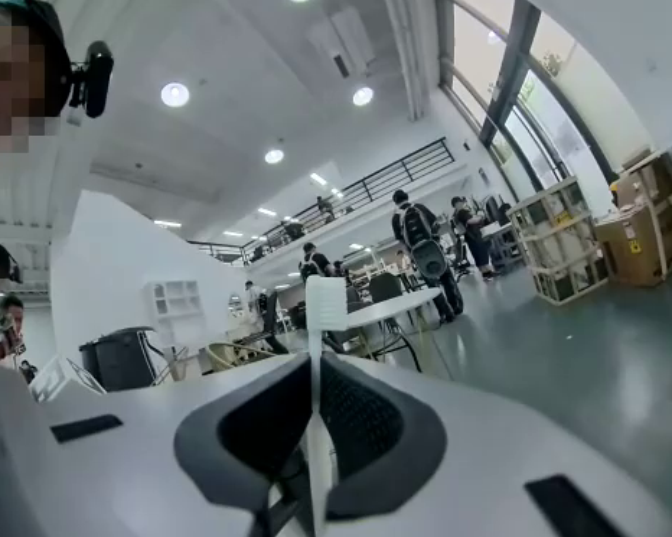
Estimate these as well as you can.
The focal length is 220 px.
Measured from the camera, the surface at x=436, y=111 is 4.78 m away.
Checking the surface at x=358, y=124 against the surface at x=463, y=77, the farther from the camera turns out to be the surface at x=358, y=124.
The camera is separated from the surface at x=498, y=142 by 3.39 m.
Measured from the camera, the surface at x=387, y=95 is 4.97 m away.
